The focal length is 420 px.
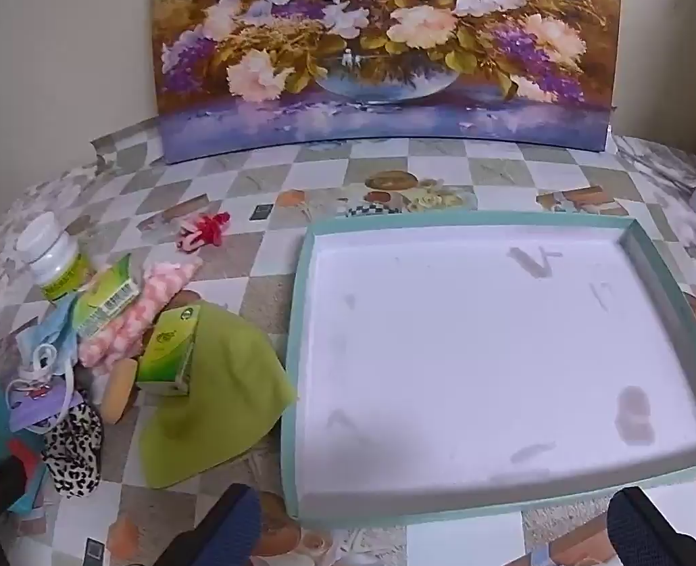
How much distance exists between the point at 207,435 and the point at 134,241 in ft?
0.927

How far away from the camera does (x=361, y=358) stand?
0.916 ft

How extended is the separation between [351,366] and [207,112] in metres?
0.421

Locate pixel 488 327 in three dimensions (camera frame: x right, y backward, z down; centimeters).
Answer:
(10.0, -28.3, 3.1)

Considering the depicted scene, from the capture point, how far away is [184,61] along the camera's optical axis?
1.558 feet

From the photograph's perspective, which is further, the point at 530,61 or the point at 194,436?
the point at 530,61

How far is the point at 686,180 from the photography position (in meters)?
0.416

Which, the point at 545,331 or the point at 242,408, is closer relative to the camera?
the point at 242,408

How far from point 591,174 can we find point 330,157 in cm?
30.5

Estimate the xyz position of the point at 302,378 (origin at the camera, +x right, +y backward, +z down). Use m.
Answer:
(-0.031, -0.270, 0.062)

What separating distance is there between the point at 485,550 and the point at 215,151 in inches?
21.52

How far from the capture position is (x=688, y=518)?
0.529ft

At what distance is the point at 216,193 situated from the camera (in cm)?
46.7

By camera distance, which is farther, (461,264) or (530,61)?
(530,61)

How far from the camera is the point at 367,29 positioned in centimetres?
43.6

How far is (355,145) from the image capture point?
0.497 m

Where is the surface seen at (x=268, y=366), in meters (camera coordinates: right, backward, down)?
(-0.049, -0.246, 0.049)

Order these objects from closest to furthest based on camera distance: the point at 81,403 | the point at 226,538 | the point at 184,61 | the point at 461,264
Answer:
the point at 226,538, the point at 81,403, the point at 461,264, the point at 184,61

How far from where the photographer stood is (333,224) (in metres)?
0.342

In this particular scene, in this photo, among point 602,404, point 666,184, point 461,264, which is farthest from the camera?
point 666,184

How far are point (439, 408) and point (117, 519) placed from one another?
0.237m

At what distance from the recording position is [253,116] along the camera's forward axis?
50.7 cm

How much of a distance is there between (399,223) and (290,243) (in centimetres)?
10.2
